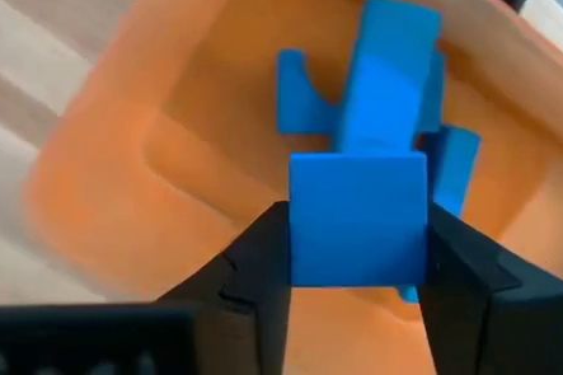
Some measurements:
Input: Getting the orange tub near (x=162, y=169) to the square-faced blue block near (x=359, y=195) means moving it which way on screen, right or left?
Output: right
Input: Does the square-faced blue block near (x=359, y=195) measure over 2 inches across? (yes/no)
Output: No.
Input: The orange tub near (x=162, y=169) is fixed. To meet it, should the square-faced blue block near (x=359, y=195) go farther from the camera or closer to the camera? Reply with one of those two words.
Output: farther
